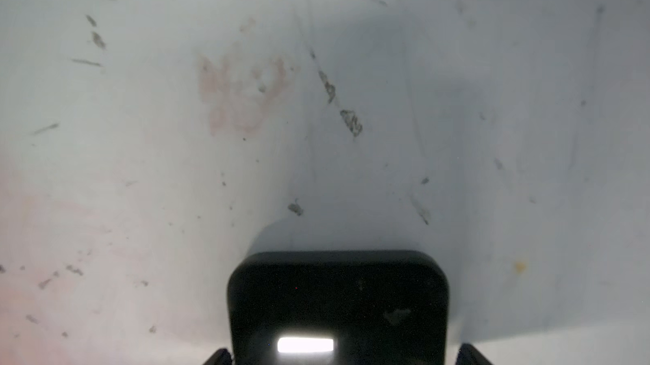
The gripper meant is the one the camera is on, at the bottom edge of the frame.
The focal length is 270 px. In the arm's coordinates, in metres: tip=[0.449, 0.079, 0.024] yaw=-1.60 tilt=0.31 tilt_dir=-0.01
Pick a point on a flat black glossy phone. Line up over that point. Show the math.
Flat black glossy phone: at (339, 299)
Spot straight below the gripper: (339, 357)
Gap right in the picture ~ -0.001 m
Gap up in the picture ~ 0.021 m
Picture right, in the arm's axes = (cos(yaw), sin(yaw)) = (cos(-1.60), sin(-1.60)) = (-0.029, -1.000)
Picture up, in the arm's axes = (-sin(yaw), cos(yaw)) = (1.000, -0.029)
Move = gap right * picture right + gap up * picture up = -0.001 * (-0.029, -1.000) + 0.021 * (1.000, -0.029) = (0.021, 0.000) m
Target = tip + move = (0.449, 0.079) + (0.021, 0.000) = (0.470, 0.079) m
Length of the move = sqrt(0.021**2 + 0.000**2) = 0.021 m
Lined up already (within 0.02 m)? 0.021 >= 0.02, so no
